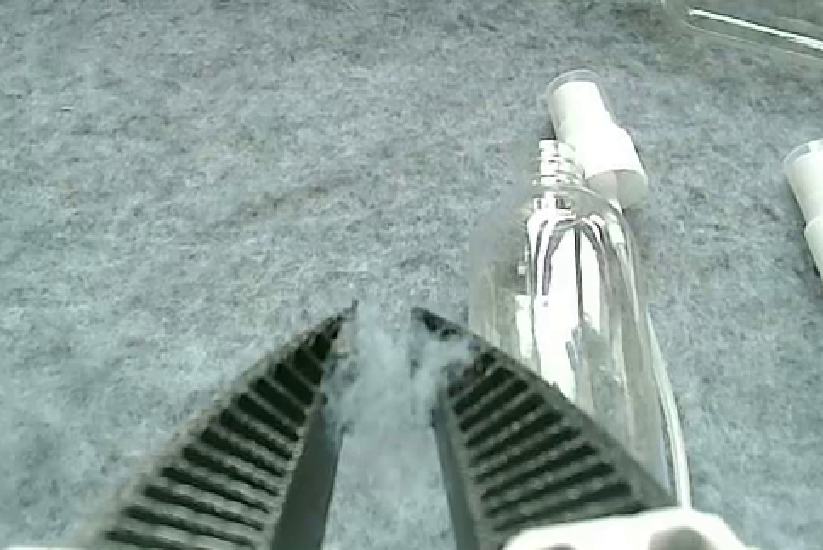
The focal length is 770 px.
Let's figure out how wide the white cap near [584, 123] is. Answer in cm.
1.7 centimetres

